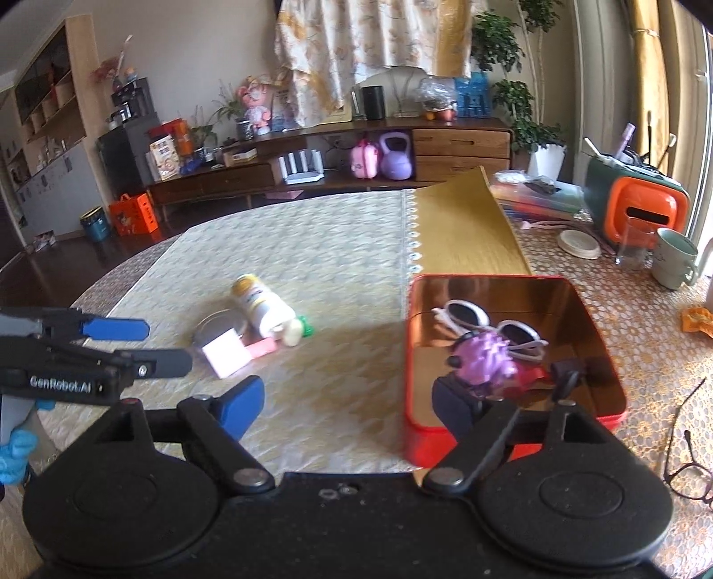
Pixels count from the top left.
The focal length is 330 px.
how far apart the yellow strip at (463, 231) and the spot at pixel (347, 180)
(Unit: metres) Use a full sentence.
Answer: The vector from the yellow strip at (463, 231) to the spot at pixel (347, 180) has a length of 1.42 m.
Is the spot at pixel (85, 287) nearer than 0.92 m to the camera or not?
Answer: No.
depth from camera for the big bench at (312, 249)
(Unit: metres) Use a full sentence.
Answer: From the look of it, the big bench at (312, 249) is 0.55 m from the camera.
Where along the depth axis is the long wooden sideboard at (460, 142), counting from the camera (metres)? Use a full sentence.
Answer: Along the camera's viewing axis, the long wooden sideboard at (460, 142) is 1.46 m out.
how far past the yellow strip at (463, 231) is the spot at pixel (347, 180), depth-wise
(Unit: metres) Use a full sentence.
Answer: The difference in camera distance, the spot at pixel (347, 180) minus the yellow strip at (463, 231), is 1.27 m.
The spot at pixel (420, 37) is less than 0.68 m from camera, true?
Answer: No.
